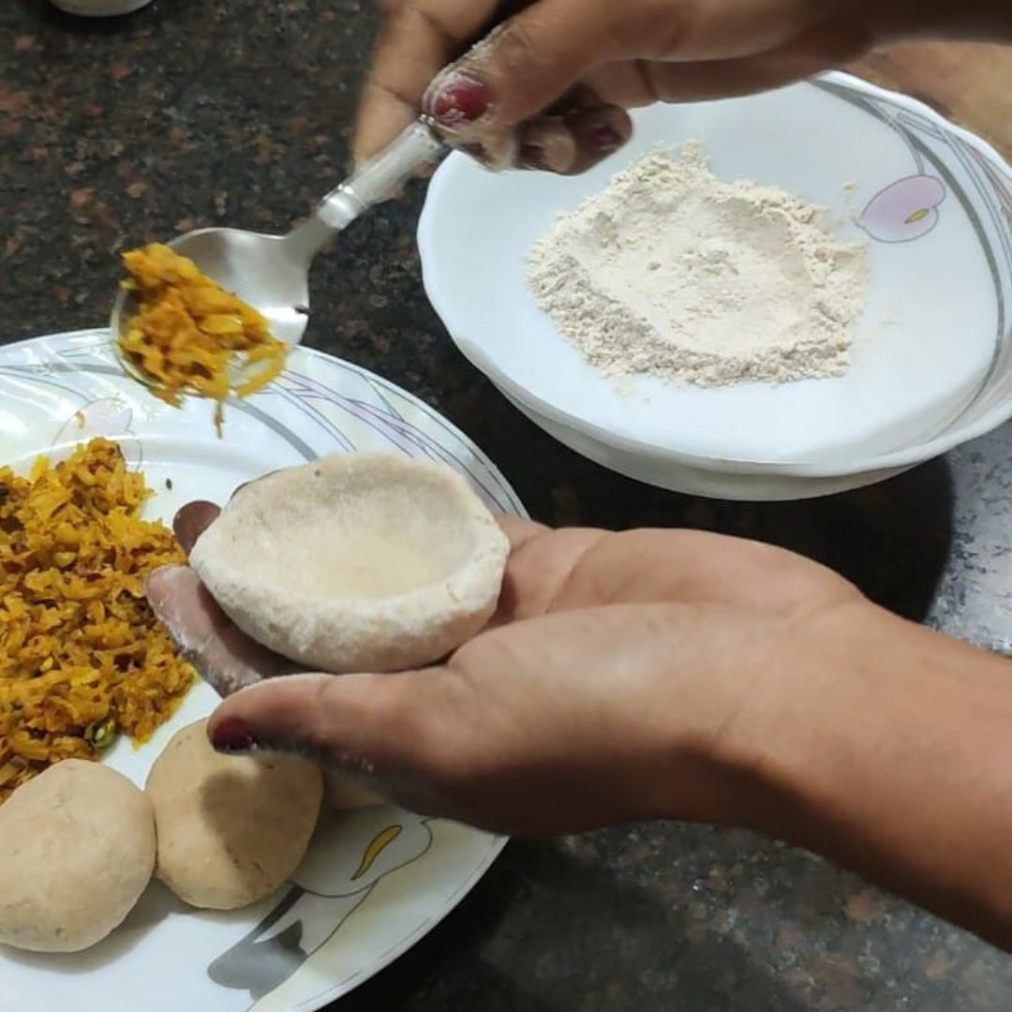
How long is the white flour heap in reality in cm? 9.5 cm
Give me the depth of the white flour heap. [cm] 50.4 cm
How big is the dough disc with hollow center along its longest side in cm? 6.6 cm
